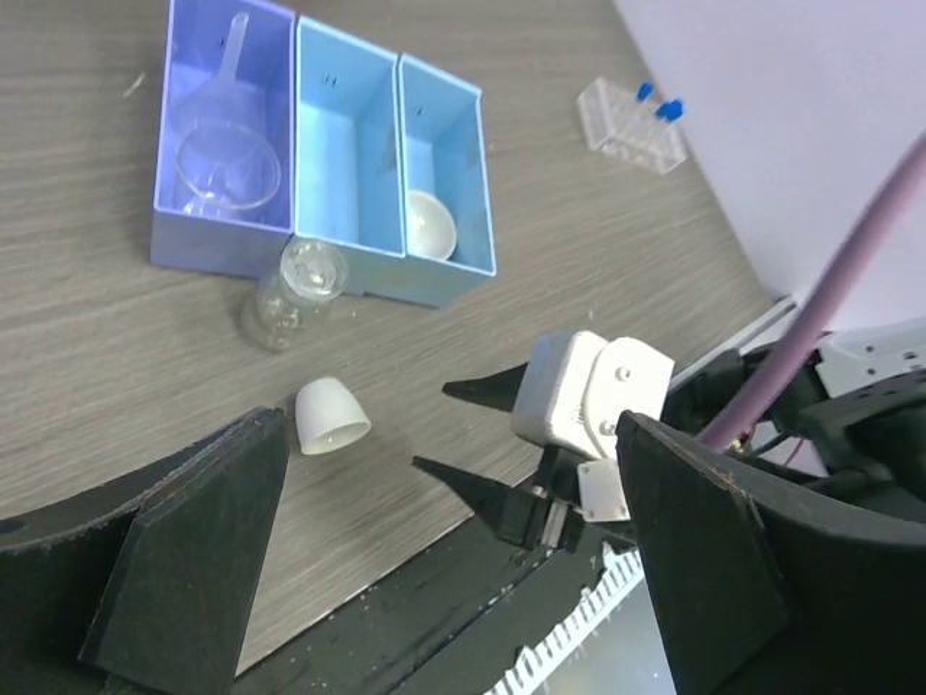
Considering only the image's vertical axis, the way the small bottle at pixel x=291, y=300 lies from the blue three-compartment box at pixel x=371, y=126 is down.
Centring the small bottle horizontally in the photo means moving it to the right.
